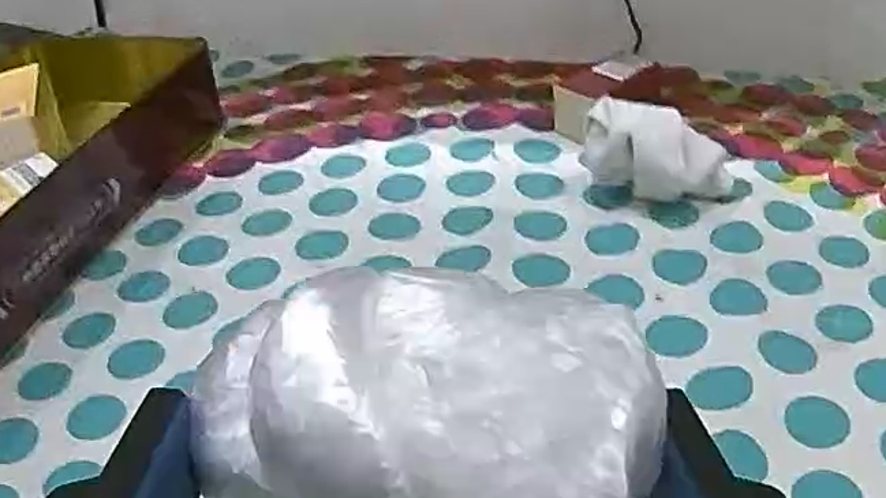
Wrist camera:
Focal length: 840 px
Prompt: Suppose the picture is shown in a mirror. Does the long gold tray at x=34, y=259 then appear on the left? Format: JSON
Response: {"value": "no"}

Prompt: Moving sideways, through which edge could the long gold tray at x=34, y=259 leave the frame after the shorter trip: left or right? Format: JSON
Response: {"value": "left"}

